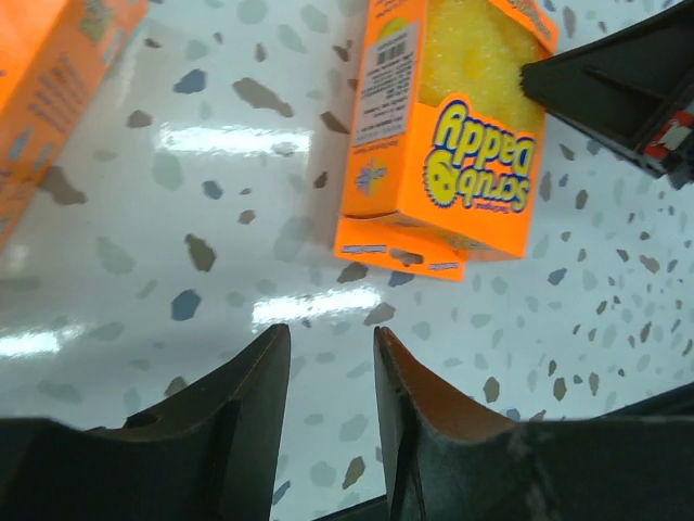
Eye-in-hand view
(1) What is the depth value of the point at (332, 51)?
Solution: 0.219 meters
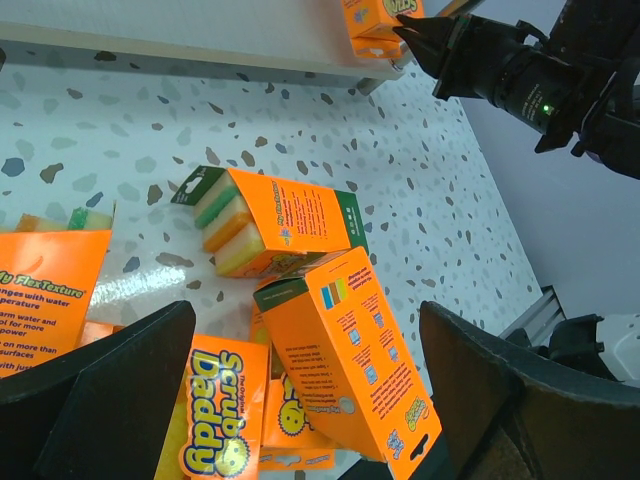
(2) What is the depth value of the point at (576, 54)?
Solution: 0.306 meters
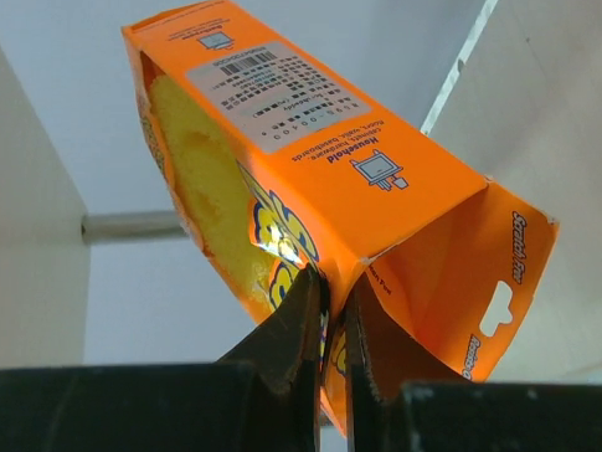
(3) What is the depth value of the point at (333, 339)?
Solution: 0.121 meters
